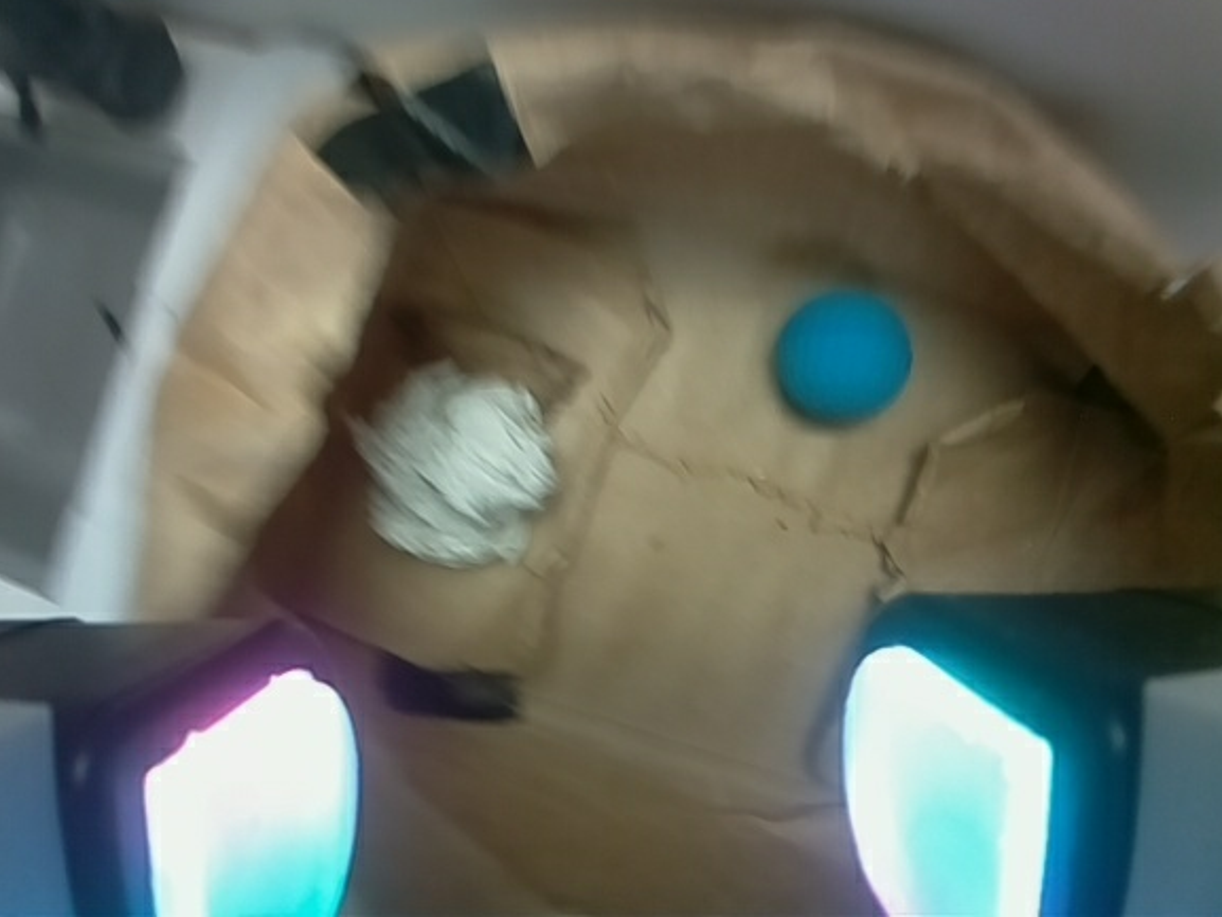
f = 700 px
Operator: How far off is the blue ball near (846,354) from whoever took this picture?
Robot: around 21.3 cm
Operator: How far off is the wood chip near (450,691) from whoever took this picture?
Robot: around 23.6 cm
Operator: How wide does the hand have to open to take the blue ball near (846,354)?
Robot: around 4.2 cm
